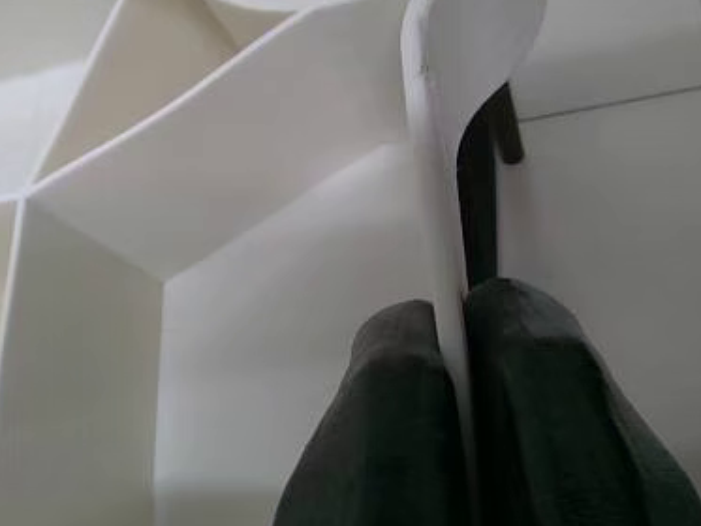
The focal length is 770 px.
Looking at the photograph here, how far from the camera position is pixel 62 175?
138 mm

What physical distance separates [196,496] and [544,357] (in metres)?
0.09

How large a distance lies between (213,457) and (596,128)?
0.79 m

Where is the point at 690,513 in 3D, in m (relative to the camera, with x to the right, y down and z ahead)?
(0.029, 0.021, 0.064)

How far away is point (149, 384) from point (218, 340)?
0.02 metres

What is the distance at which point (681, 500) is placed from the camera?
0.07m

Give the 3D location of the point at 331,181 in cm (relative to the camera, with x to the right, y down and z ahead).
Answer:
(-0.3, -1.6, 14.8)

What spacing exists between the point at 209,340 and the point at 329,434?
8.6 cm

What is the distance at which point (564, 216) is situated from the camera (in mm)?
838

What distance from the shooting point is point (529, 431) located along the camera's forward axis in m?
0.07

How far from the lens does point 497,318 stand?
79mm

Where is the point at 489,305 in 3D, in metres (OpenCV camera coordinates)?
(0.015, 0.004, 0.082)

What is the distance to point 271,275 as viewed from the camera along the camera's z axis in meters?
0.15

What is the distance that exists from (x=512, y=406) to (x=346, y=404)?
0.60 inches

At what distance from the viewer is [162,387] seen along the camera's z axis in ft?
0.50

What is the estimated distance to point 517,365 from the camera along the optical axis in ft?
0.24

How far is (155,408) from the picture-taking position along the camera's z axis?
0.15m

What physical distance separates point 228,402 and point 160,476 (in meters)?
0.02
